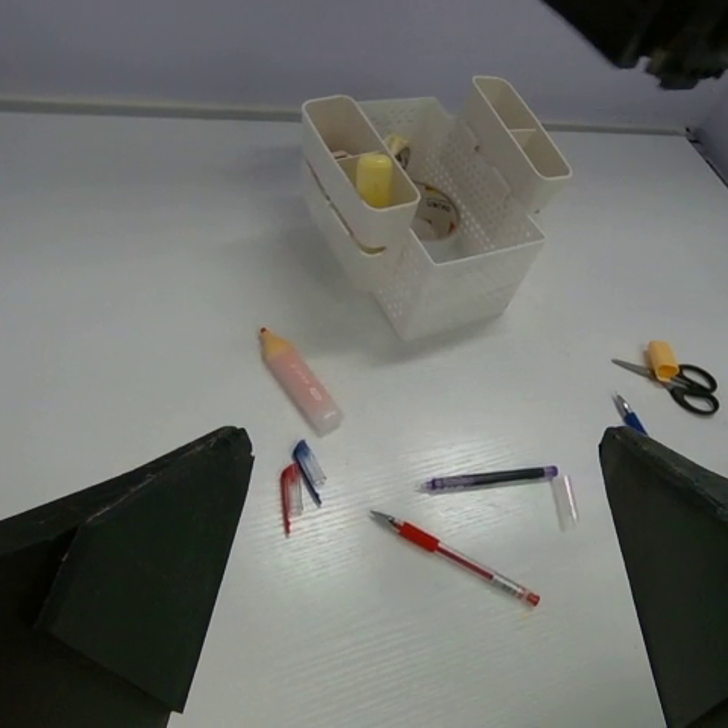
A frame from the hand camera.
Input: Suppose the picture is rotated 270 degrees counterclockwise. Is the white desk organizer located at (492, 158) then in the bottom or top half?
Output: bottom
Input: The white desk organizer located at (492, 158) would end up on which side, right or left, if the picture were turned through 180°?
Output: left
